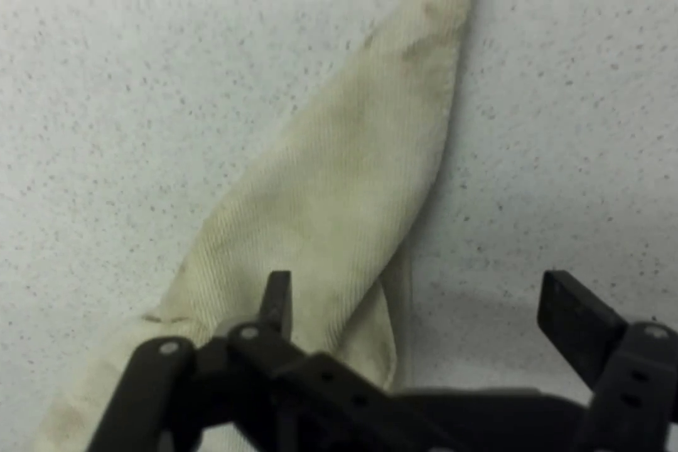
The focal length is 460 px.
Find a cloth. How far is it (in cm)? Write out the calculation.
Location: (312, 218)
Edges: (222, 200), (395, 347)
Size in pixels = sqrt((395 - 222)^2 + (347 - 200)^2) = 227 px
Physical size ≈ 11.5 cm
Depth = focal length * physical size / size in pixels = 460 * 11.5 / 227 = 23.3 cm
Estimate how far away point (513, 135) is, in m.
0.220
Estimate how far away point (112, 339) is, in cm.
26.1
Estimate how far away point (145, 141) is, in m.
0.230
